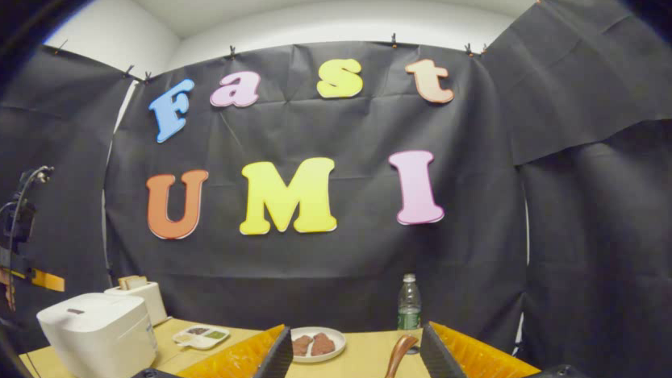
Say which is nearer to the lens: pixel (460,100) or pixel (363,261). pixel (363,261)
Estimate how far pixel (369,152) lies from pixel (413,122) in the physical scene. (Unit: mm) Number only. 239
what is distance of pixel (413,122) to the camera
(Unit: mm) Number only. 980
